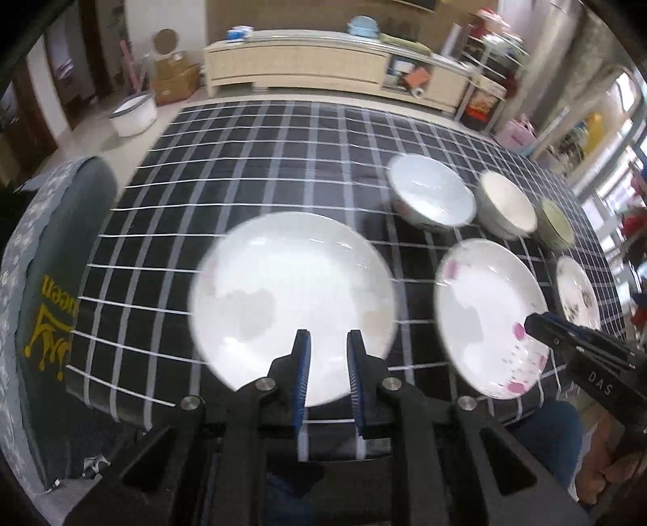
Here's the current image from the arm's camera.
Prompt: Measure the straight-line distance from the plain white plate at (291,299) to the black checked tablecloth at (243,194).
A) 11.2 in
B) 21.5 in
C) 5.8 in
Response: C

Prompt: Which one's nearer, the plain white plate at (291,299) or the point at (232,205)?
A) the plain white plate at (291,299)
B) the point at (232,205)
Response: A

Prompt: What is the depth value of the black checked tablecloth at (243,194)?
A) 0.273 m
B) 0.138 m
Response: A

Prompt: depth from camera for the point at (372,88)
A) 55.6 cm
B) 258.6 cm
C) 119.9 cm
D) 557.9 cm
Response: C

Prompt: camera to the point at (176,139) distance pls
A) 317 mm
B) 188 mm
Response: A

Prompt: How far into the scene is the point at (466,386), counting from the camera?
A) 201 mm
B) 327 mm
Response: A

